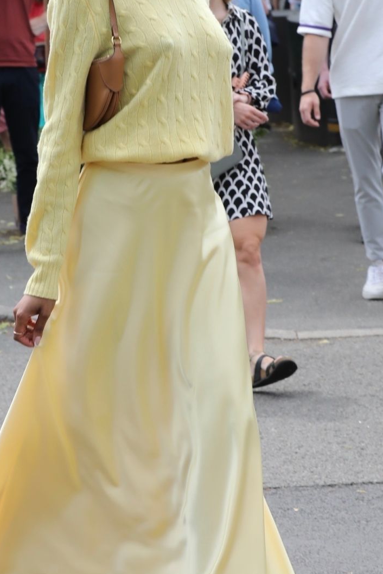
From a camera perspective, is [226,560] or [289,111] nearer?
[226,560]

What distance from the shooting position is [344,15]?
26.8ft

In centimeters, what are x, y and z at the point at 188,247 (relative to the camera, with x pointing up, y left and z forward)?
(9, 1, 368)

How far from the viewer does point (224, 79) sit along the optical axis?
379 centimetres

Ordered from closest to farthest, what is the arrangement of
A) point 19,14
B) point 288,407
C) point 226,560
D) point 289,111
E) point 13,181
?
point 226,560 < point 288,407 < point 19,14 < point 13,181 < point 289,111

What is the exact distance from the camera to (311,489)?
5353mm

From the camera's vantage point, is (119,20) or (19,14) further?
(19,14)

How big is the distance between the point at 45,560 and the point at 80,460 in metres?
0.25

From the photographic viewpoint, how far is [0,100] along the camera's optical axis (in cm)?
973

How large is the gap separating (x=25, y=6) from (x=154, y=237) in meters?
6.28

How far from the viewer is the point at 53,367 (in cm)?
366

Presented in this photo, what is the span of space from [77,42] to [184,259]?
0.56m

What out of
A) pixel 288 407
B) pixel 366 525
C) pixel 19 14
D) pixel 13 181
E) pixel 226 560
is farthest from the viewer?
pixel 13 181

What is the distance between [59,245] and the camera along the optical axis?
3616 millimetres

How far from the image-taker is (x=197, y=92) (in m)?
3.67

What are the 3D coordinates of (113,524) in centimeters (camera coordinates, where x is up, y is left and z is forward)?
(-55, 18, 362)

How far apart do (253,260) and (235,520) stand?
2.92 m

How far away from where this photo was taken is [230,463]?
11.5 ft

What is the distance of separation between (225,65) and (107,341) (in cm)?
73

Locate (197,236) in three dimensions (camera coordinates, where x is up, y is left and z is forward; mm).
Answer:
(119, -13, 3688)

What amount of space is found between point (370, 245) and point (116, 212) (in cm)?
479

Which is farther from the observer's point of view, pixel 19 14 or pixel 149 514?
pixel 19 14

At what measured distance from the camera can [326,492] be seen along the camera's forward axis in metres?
5.30
